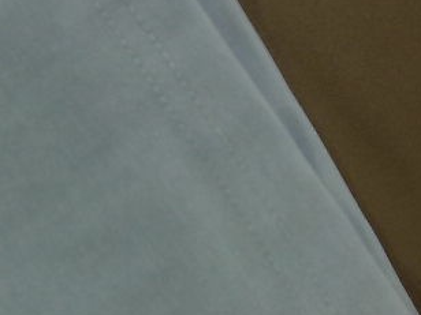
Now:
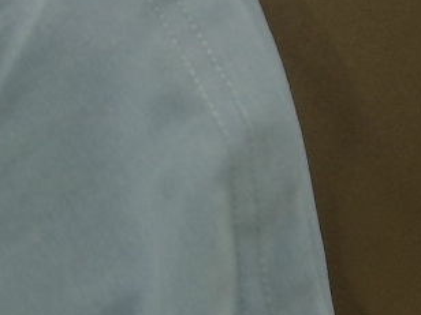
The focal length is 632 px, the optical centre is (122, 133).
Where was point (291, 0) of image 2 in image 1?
[258, 6]
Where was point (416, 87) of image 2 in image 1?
[398, 105]
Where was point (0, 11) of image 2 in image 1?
out of view
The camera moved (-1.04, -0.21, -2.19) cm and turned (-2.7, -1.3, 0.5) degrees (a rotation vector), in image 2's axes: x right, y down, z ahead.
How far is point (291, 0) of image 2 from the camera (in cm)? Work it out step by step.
Match in image 1: (258, 6)
Lens distortion: small
With the camera's turn undone = (258, 6) rotated by (2.7, 1.3, -0.5) degrees = (273, -27)
Disparity in y = -27 - 0 = -27 px
Pixels from centre = -27 - 133 = -160 px
Depth = (focal length * move down - pixels from centre * move ahead) / disparity = (632 * (-0.21) - (-160) * (-2.19)) / (-27) = (-132.72 - 350.4) / (-27) = -483.12 / (-27) = 17.9 cm
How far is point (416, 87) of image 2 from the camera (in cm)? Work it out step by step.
Match in image 1: (398, 105)
Lens distortion: small
With the camera's turn undone = (398, 105) rotated by (2.7, 1.3, -0.5) degrees = (416, 72)
Disparity in y = 72 - 87 = -15 px
Pixels from centre = 72 - 133 = -61 px
Depth = (focal length * move down - pixels from centre * move ahead) / disparity = (632 * (-0.21) - (-61) * (-2.19)) / (-15) = (-132.72 - 133.59) / (-15) = -266.31 / (-15) = 17.8 cm
